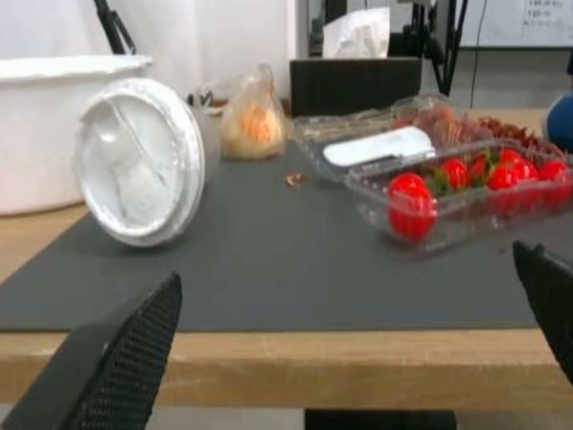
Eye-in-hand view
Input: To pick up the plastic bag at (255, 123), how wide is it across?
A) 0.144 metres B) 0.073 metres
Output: B)
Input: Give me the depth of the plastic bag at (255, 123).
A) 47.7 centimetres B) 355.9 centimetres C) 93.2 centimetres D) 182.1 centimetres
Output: A)
